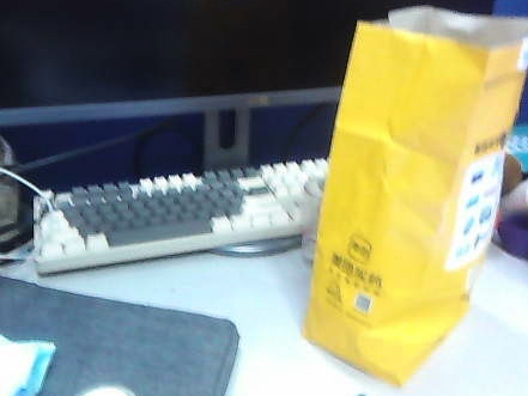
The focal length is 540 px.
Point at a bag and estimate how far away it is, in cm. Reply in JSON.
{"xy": [435, 75], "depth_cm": 34.7}
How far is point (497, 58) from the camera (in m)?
0.330
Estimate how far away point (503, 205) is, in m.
0.663
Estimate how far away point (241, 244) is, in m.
0.630
